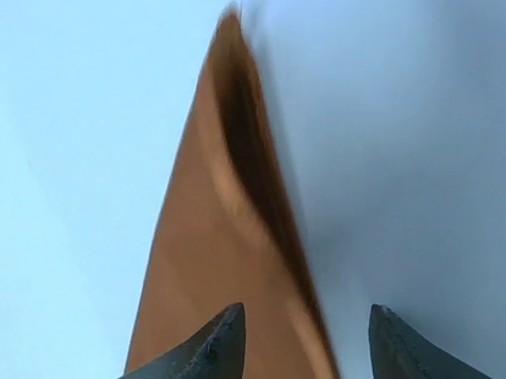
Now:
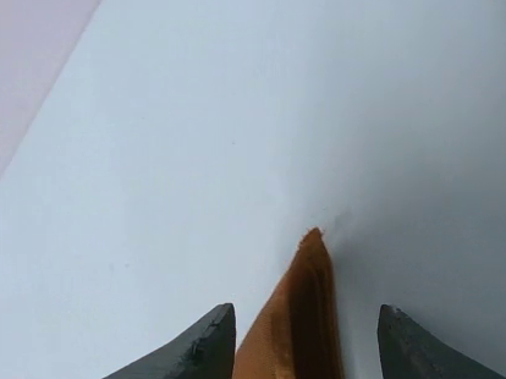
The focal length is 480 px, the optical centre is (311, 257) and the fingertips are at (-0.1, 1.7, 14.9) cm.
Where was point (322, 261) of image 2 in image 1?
[243, 58]
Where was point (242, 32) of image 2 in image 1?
out of view
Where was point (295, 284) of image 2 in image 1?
[219, 79]
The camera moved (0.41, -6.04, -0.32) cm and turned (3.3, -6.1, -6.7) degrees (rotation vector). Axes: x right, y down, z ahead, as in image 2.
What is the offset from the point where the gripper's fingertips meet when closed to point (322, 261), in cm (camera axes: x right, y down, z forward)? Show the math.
In image 1: (243, 58)
Lens distortion: small
With the camera's turn undone = (243, 58) rotated by (-3.3, 6.1, 6.7) degrees = (317, 87)
Parallax in y = 87 − 261 = -174 px
Pixels from centre = 87 − 257 = -170 px
Depth = (focal length × move down − pixels from centre × move ahead) ÷ parallax = (480 × (-6.04) − (-170) × (-0.32)) ÷ (-174) = (-2899.2 − 54.4) ÷ (-174) = -2953.6 ÷ (-174) = 17.0 cm
Right of the camera = (x − centre x) × depth ÷ focal length = (322 − 311) × 17.0 ÷ 480 = 0.4 cm
Down from the camera = (y − centre y) × depth ÷ focal length = (261 − 257) × 17.0 ÷ 480 = 0.1 cm
From the fingertips = (right, down, depth) − fingertips = (0.4, 0.1, 17.0) − (-0.1, 1.7, 14.9) = (0.5, -1.6, 2.1) cm
Would the fingertips close on that exact spot? no
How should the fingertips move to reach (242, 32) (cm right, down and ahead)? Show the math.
In image 1: out of view, so can't triangulate
Depth ≈ 19.1 cm
Right of the camera ≈ -2.8 cm
Down from the camera ≈ -9.1 cm
From the fingertips = (right, down, depth) − fingertips = (-2.8, -9.1, 19.1) − (-0.1, 1.7, 14.9) = (-2.7, -10.8, 4.2) cm
Would the fingertips close on that exact spot? no
